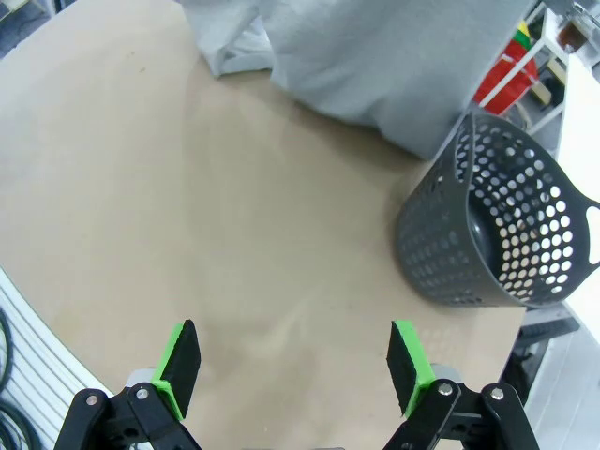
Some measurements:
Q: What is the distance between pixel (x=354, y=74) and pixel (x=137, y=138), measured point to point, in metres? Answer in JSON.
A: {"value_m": 0.338}
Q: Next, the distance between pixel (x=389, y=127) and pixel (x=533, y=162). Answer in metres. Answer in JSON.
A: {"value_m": 0.225}
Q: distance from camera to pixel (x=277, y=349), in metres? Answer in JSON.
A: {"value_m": 0.428}
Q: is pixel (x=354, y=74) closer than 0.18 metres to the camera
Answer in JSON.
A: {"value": false}
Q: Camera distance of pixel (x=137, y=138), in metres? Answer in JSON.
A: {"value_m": 0.475}
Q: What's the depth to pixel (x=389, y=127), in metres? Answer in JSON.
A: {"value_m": 0.479}
